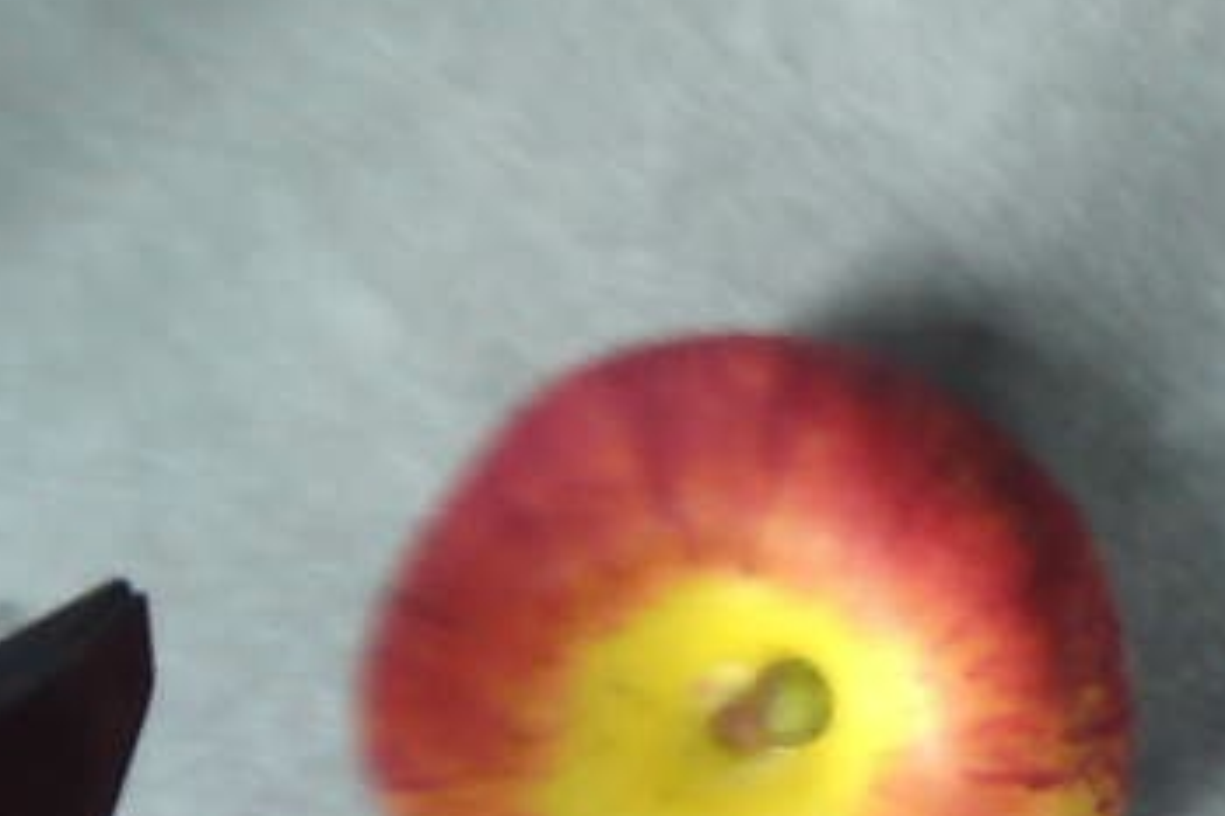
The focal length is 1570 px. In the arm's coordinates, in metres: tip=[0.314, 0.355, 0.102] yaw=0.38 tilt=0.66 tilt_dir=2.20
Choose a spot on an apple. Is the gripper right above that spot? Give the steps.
Apple: at (750, 681)
Going straight down, the gripper lands at: (748, 627)
Error right in the image: about -0.001 m
Error up in the image: about -0.004 m
Image right, in the arm's axes = (cos(yaw), sin(yaw)) = (cos(0.38), sin(0.38)) = (0.929, 0.371)
Image up, in the arm's axes = (-sin(yaw), cos(yaw)) = (-0.371, 0.929)
Move = error right * image right + error up * image up = -0.001 * (0.929, 0.371) + (-0.004) * (-0.371, 0.929) = (0.001, -0.004) m
New position = tip + move = (0.314, 0.355) + (0.001, -0.004) = (0.315, 0.351) m
Length of the move = sqrt(0.001^2 + (-0.004)^2) = 0.004 m
Lined up (within 0.02 m)? 0.004 < 0.02, so yes
